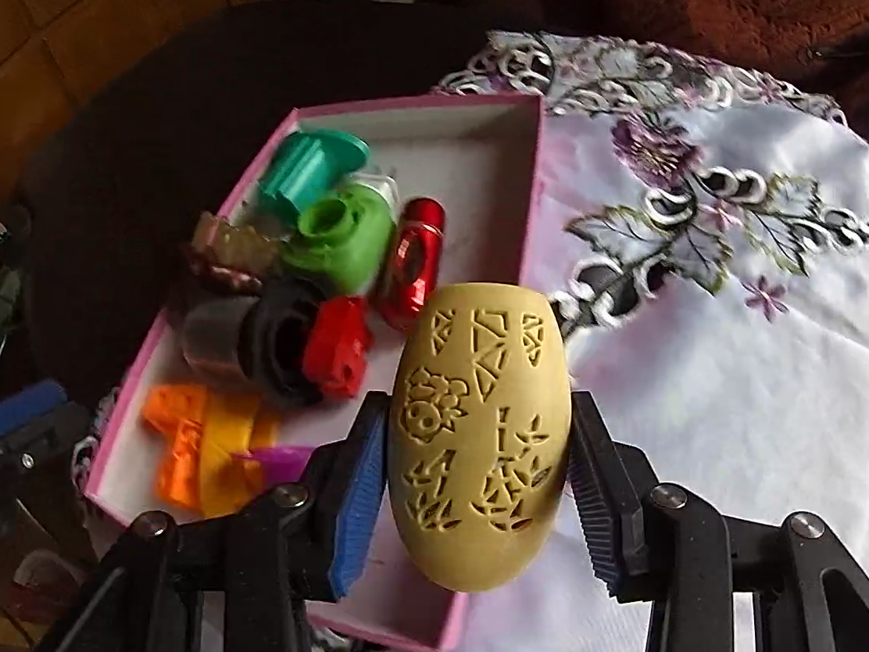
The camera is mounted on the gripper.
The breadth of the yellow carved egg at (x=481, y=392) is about 4 centimeters.
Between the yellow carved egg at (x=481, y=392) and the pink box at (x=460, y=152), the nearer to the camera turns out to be the yellow carved egg.
